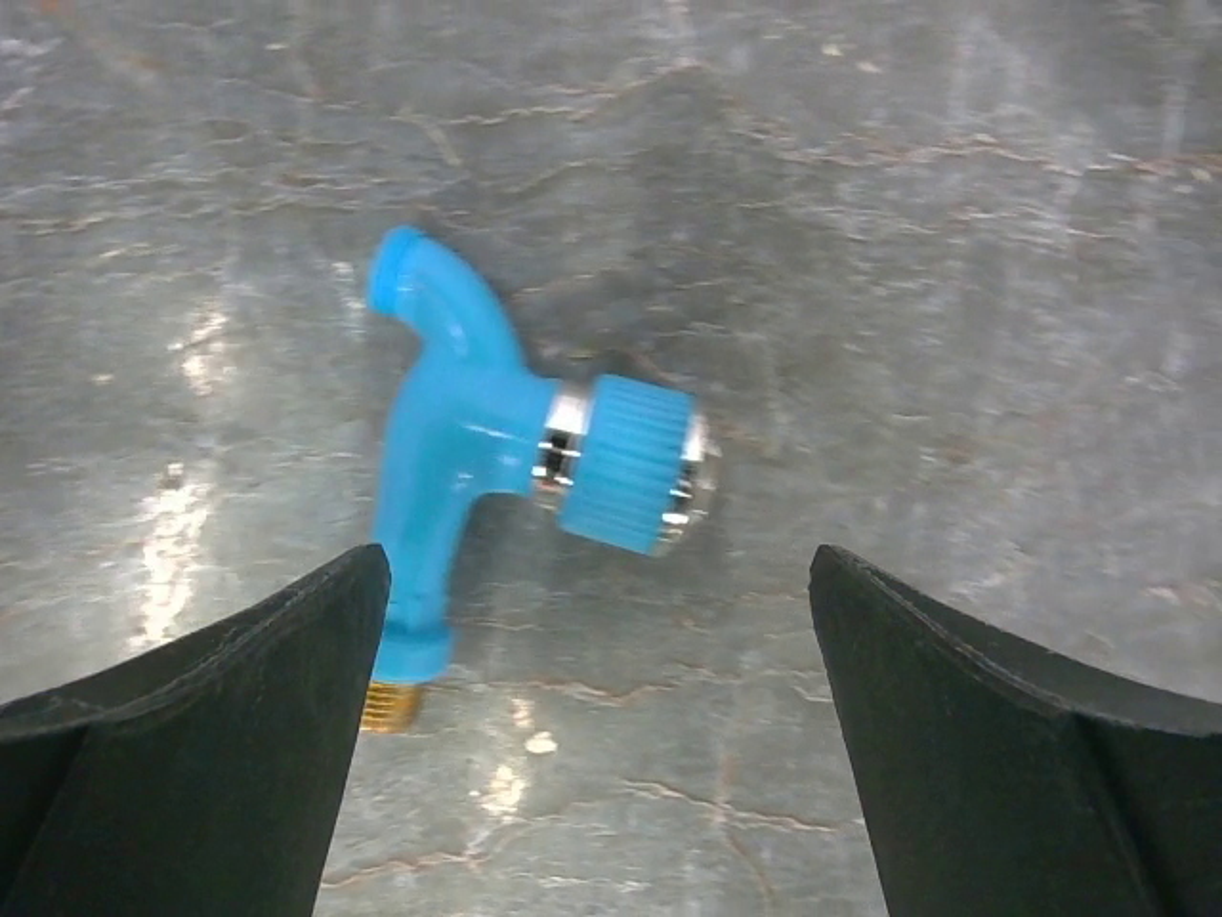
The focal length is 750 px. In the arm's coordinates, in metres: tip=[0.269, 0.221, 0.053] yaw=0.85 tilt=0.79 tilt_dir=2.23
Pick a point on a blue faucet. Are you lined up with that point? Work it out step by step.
Blue faucet: pixel (617, 453)
Where the gripper would land, going straight down: (586, 549)
Error right in the image ≈ 0.005 m
Error up in the image ≈ 0.022 m
Image right, in the arm's axes = (cos(yaw), sin(yaw)) = (cos(0.85), sin(0.85)) = (0.660, 0.751)
Image up, in the arm's axes = (-sin(yaw), cos(yaw)) = (-0.751, 0.660)
Move = error right × image right + error up × image up = 0.005 × (0.660, 0.751) + 0.022 × (-0.751, 0.660) = (-0.013, 0.018) m
New position = tip + move = (0.269, 0.221) + (-0.013, 0.018) = (0.256, 0.239) m
Length of the move = √((-0.013)² + 0.018²) = 0.022 m
Lined up (within 0.02 m)? 0.022 ≥ 0.02, so no
